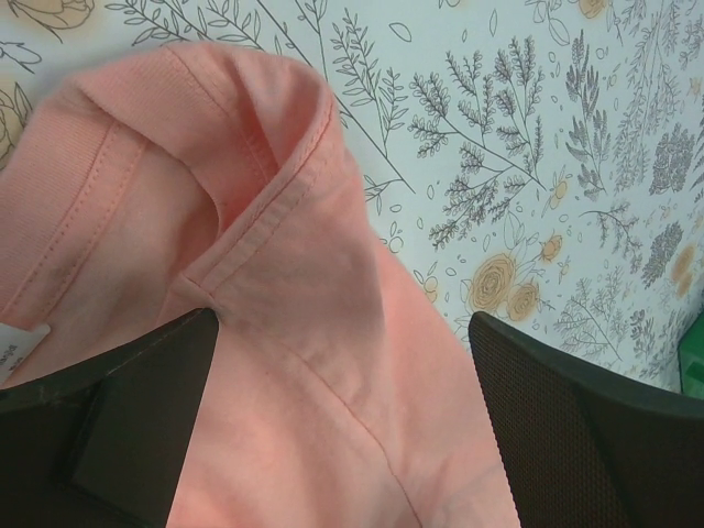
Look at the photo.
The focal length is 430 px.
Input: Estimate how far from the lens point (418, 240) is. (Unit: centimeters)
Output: 20.7 centimeters
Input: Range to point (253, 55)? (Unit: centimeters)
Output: 12.4 centimeters
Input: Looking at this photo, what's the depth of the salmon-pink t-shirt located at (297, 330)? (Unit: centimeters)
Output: 17.6 centimeters
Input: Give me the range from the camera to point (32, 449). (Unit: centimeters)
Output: 6.6 centimeters
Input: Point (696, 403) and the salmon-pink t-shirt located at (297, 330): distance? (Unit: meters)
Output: 0.130 meters
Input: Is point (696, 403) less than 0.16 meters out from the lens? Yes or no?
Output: yes
